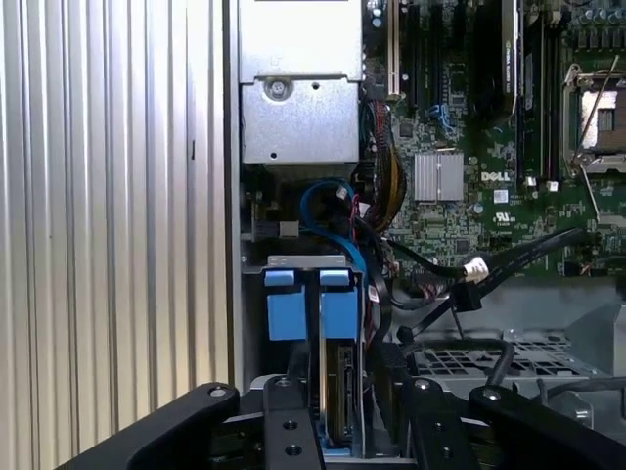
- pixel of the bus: Not in this picture.
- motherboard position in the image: (460, 206)
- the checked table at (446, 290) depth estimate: Not in view.
